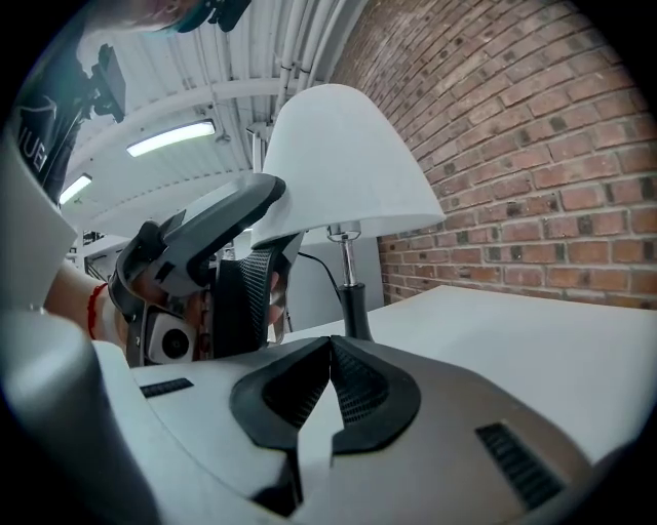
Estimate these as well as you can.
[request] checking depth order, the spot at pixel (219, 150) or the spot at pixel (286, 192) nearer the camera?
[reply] the spot at pixel (286, 192)
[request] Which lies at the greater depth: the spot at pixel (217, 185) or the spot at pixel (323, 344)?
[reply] the spot at pixel (217, 185)
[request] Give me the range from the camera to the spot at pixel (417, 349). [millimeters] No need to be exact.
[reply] about 229 millimeters
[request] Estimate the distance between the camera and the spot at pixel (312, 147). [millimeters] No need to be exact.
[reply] about 106 millimeters
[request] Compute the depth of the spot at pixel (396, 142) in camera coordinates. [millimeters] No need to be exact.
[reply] about 107 millimeters
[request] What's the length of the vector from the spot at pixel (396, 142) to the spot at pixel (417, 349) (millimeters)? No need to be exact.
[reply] about 299 millimeters
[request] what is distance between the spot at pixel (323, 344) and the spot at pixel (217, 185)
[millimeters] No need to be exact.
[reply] about 3959 millimeters
